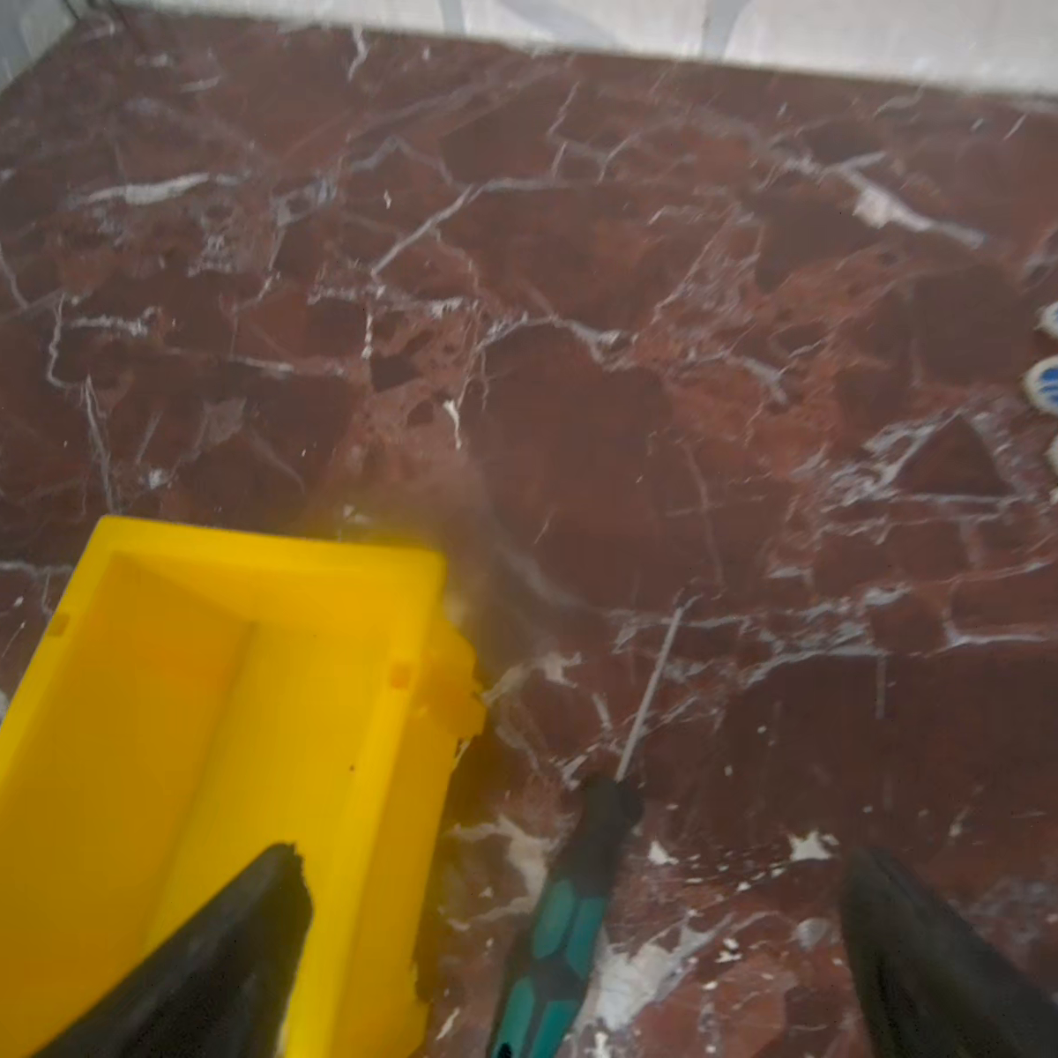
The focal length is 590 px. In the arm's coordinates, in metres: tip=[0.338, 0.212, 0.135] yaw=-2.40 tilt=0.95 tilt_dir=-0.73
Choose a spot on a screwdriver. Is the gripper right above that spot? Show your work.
Screwdriver: pixel (557, 933)
Going straight down, the gripper lands at: (627, 868)
Gap right in the image ≈ -0.021 m
Gap up in the image ≈ -0.016 m
Image right, in the arm's axes = (cos(yaw), sin(yaw)) = (cos(-2.40), sin(-2.40)) = (-0.737, -0.675)
Image up, in the arm's axes = (-sin(yaw), cos(yaw)) = (0.675, -0.737)
Move = gap right × image right + gap up × image up = -0.021 × (-0.737, -0.675) + (-0.016) × (0.675, -0.737) = (0.005, 0.026) m
Target = tip + move = (0.338, 0.212) + (0.005, 0.026) = (0.343, 0.238) m
Distance to move = √(0.005² + 0.026²) = 0.026 m
Lined up (within 0.02 m)? 0.026 ≥ 0.02, so no
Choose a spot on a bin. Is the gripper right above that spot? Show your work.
Bin: pixel (180, 760)
Going straight down, the gripper lands at: (627, 868)
Gap right in the image ≈ -0.169 m
Gap up in the image ≈ 0.033 m
Image right, in the arm's axes = (cos(yaw), sin(yaw)) = (cos(-2.40), sin(-2.40)) = (-0.737, -0.675)
Image up, in the arm's axes = (-sin(yaw), cos(yaw)) = (0.675, -0.737)
Move = gap right × image right + gap up × image up = -0.169 × (-0.737, -0.675) + 0.033 × (0.675, -0.737) = (0.147, 0.090) m
Target = tip + move = (0.338, 0.212) + (0.147, 0.090) = (0.485, 0.302) m
Distance to move = √(0.147² + 0.090²) = 0.172 m
Lined up (within 0.02 m)? 0.172 ≥ 0.02, so no
